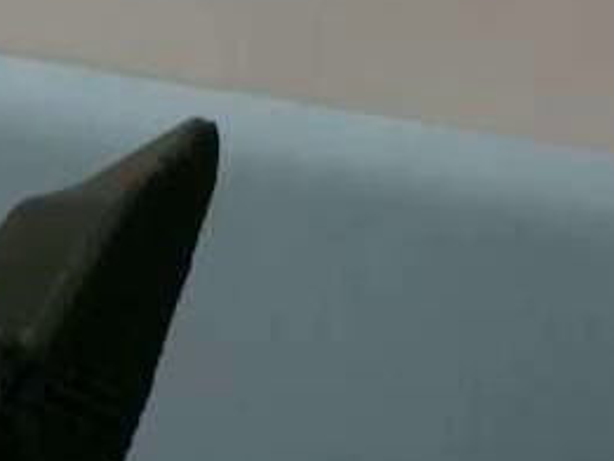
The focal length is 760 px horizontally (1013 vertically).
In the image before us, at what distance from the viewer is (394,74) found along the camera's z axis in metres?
0.78

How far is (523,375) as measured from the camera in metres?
0.78

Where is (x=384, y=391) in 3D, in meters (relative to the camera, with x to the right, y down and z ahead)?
(0.080, 0.120, 0.774)

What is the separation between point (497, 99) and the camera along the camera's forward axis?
31.02 inches

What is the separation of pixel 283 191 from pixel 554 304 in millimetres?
286

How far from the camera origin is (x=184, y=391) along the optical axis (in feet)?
2.51

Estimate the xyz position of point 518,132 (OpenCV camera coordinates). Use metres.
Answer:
(0.228, -0.078, 0.798)

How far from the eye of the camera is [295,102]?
0.78 meters

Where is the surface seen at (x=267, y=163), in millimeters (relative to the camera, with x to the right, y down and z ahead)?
(-33, -47, 717)

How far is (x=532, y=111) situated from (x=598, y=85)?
77 millimetres

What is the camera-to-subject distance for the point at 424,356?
2.514 ft

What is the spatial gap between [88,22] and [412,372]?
401mm

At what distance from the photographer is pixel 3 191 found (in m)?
0.71

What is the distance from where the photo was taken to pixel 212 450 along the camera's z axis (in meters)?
0.78

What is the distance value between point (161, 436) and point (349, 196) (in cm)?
24.8

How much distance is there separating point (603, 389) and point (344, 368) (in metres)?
0.28

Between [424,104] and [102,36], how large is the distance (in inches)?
12.47

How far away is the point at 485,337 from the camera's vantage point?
76.3cm
